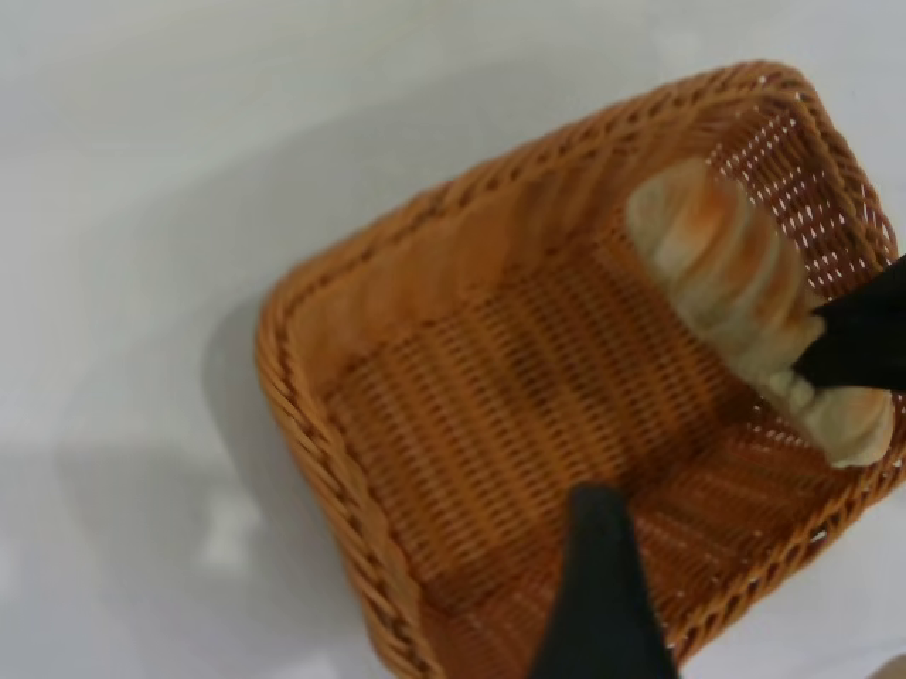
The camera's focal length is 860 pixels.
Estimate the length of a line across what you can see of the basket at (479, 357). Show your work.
Physical span ≈ 20.7 cm
Edges: (509, 154), (718, 633)
Apparent span = sqrt((718 - 509)^2 + (633 - 154)^2) = 523 px
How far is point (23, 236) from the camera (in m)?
0.356
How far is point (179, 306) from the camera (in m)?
0.375
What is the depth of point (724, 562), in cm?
37.3
